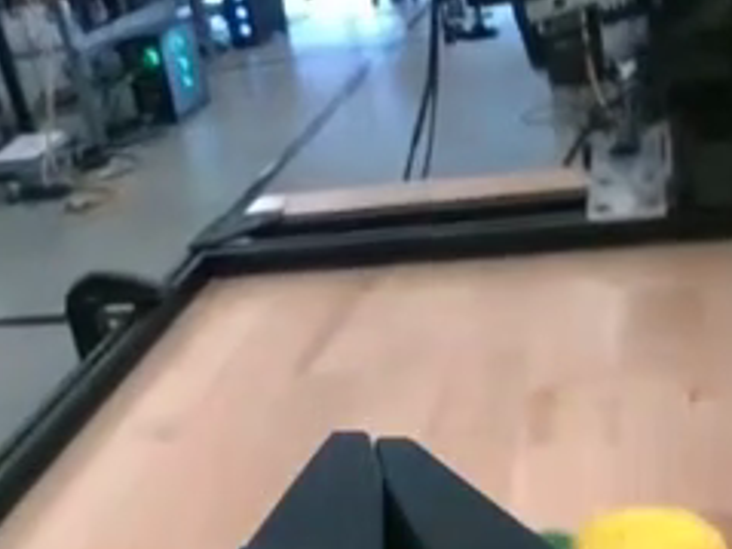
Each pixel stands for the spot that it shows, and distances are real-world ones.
The straight-line distance between pixel column 191, row 87 and pixel column 320, row 437 is 464.7 cm.
Of pixel column 320, row 437 and pixel column 445, row 519, the one sitting further away is pixel column 320, row 437.
Seen from the camera, pixel column 114, row 381 lies at a depth of 60.8 cm.
The depth at pixel column 157, row 381 is 60.4 cm.
The depth at pixel column 120, row 62 is 480.7 cm.
